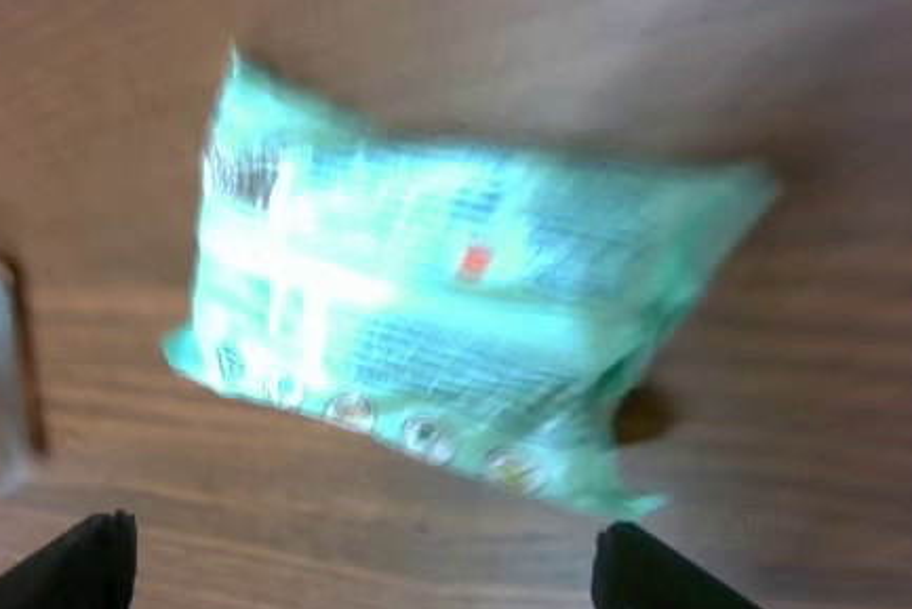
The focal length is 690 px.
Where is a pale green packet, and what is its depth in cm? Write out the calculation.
Location: (447, 285)
Opposite edges: (428, 461), (495, 146)
Apparent span = √((495 − 428)² + (461 − 146)²) = 322 px
Real span ≈ 7.0 cm
Depth = focal length × real span ÷ apparent span = 690 × 7.0 ÷ 322 = 15.0 cm
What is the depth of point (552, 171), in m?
0.13
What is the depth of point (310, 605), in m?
0.21
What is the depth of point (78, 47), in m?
0.19
